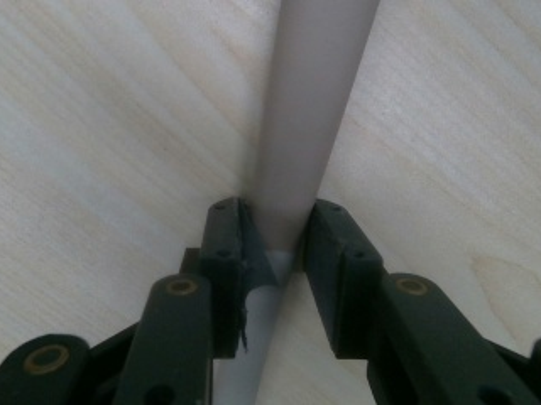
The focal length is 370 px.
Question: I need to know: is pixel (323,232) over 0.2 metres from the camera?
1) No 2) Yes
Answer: 1

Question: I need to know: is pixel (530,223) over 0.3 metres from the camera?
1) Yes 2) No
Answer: 2

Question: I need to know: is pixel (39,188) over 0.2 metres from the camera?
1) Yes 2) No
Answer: 2

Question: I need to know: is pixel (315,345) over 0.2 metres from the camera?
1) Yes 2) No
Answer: 2

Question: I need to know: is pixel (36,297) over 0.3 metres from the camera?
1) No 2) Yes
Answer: 1

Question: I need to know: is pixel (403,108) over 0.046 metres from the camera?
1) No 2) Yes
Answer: 2

